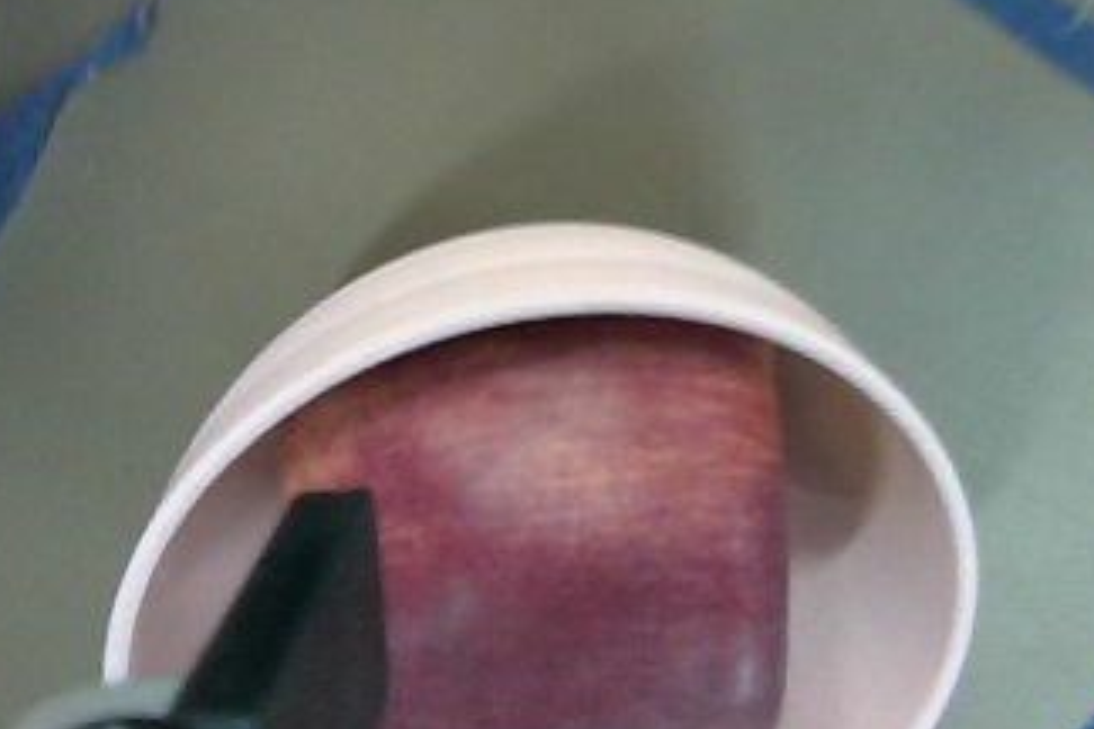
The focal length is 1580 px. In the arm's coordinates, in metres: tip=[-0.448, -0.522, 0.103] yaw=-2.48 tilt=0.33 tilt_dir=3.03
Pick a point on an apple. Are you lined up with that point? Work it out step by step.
Apple: pixel (568, 470)
Going straight down, the gripper lands at: (750, 308)
Offset right in the picture ≈ -0.025 m
Offset up in the picture ≈ -0.012 m
Picture right, in the arm's axes = (cos(yaw), sin(yaw)) = (cos(-2.48), sin(-2.48)) = (-0.789, -0.614)
Picture up, in the arm's axes = (-sin(yaw), cos(yaw)) = (0.614, -0.789)
Move = offset right * picture right + offset up * picture up = -0.025 * (-0.789, -0.614) + (-0.012) * (0.614, -0.789) = (0.012, 0.025) m
Target = tip + move = (-0.448, -0.522) + (0.012, 0.025) = (-0.436, -0.497) m
Length of the move = sqrt(0.012^2 + 0.025^2) = 0.028 m
Lined up (within 0.02 m)? 0.028 >= 0.02, so no
